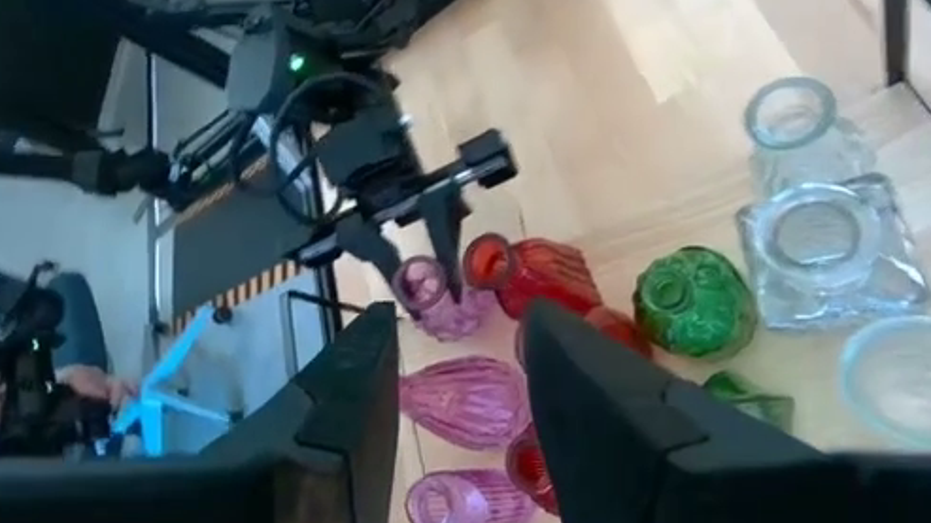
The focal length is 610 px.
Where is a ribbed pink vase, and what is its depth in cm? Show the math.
Location: (463, 397)
Edges: (465, 357), (465, 446)
Size in pixels = 446 − 357 = 89 px
True size ≈ 6.1 cm
Distance = focal length × true size / size in pixels = 610 × 6.1 / 89 = 41.8 cm
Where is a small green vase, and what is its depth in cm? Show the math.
Location: (694, 304)
Edges: (667, 254), (719, 357)
Size in pixels = √((719 − 667)² + (357 − 254)²) = 115 px
True size ≈ 6.5 cm
Distance = focal length × true size / size in pixels = 610 × 6.5 / 115 = 34.5 cm
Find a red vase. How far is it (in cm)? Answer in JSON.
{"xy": [535, 269], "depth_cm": 39.1}
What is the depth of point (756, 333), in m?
0.371
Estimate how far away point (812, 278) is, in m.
0.264
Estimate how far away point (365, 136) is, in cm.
39.9
